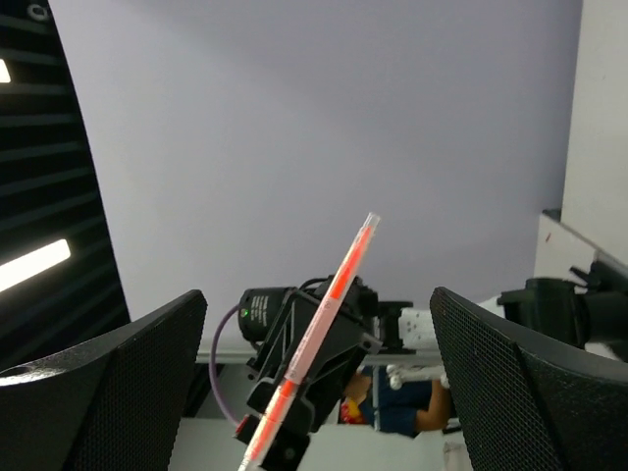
the translucent pink-red marker at <271, 421> lateral side ... Left
